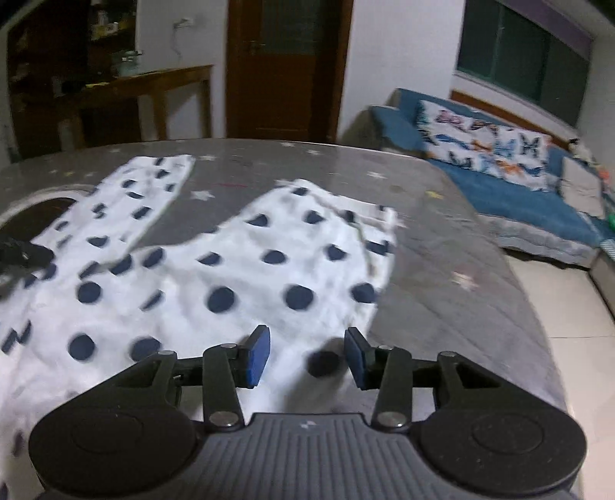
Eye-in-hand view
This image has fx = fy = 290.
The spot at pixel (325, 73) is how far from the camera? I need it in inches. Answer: about 70.9 in
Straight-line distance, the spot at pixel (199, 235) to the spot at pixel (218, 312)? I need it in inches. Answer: about 3.9 in
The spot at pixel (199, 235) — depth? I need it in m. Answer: about 0.245 m
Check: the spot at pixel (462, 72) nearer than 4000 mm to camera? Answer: yes
